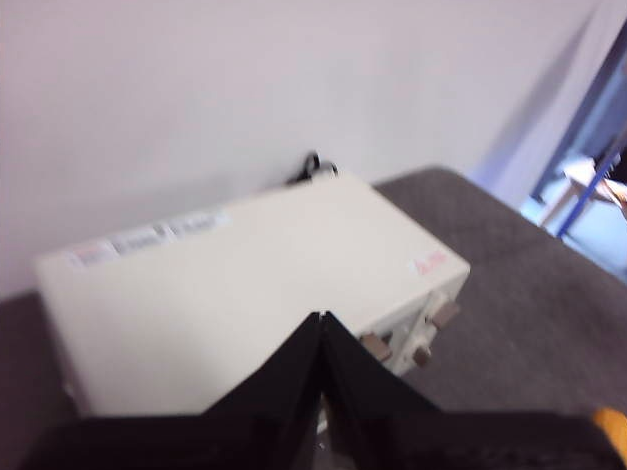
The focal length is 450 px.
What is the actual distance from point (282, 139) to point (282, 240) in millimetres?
316

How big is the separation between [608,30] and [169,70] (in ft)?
4.12

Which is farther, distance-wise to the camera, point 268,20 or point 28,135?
point 268,20

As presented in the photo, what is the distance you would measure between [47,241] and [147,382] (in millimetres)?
356

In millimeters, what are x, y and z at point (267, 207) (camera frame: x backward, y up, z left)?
(-497, 30, 50)

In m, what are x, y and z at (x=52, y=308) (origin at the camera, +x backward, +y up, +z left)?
(-0.360, -0.058, 0.204)

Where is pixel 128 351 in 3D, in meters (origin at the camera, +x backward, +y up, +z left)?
(-0.337, -0.086, 0.136)

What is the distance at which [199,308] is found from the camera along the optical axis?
0.38 meters

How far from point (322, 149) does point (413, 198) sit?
9.99 inches

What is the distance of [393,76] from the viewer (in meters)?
0.80

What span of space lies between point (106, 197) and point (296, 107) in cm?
30.5

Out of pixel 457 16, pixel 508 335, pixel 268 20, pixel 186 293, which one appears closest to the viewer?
pixel 186 293

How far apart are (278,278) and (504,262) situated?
22.03 inches

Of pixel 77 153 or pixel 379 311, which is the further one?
pixel 77 153

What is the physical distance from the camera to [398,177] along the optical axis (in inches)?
39.67

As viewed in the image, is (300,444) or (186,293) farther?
(186,293)

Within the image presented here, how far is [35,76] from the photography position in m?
0.46

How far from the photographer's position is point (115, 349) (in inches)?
13.25

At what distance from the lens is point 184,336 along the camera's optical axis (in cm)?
35.4

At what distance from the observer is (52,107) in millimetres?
491

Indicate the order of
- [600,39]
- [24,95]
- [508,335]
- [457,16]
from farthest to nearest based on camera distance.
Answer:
[600,39], [457,16], [508,335], [24,95]

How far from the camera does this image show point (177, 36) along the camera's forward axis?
528mm

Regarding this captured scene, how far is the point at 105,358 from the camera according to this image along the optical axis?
1.082ft
